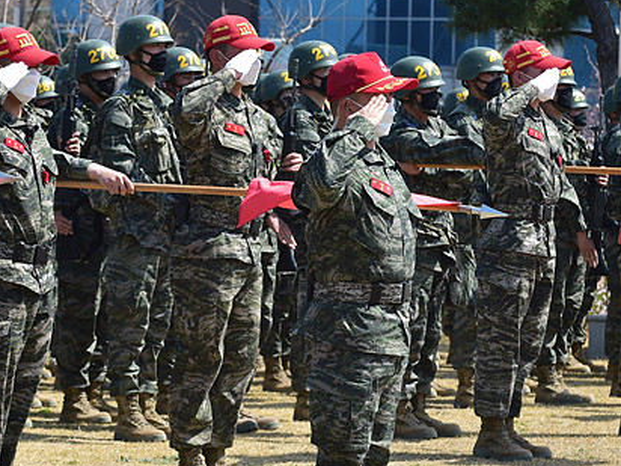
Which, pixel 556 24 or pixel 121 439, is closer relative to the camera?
pixel 121 439

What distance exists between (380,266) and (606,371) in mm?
8957

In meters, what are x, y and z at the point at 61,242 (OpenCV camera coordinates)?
(-1.67, 0.06, 11.22)

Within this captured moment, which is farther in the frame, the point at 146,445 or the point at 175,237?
the point at 146,445

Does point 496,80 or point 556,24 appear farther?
point 556,24

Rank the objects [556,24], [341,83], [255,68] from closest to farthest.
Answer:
[341,83] < [255,68] < [556,24]

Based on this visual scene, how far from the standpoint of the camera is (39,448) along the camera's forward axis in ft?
34.0

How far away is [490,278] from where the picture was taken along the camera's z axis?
33.5 feet

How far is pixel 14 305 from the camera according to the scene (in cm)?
767

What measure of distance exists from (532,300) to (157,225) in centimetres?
242

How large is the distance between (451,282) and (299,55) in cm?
199

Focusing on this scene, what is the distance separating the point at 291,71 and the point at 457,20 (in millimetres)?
8017

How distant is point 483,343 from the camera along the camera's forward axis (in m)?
10.3

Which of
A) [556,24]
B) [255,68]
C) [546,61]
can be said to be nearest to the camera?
[255,68]

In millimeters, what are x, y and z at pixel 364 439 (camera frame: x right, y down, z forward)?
(220, 851, 6911)

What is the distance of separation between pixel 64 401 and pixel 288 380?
3.45 m

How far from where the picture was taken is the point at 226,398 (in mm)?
8876

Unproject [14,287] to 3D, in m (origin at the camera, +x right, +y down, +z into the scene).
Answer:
(-1.35, 0.25, 7.65)

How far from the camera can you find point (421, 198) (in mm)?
8901

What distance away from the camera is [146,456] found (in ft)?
33.5

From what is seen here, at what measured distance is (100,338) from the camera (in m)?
12.1

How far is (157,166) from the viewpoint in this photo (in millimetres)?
10606

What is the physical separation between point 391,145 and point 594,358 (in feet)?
21.3
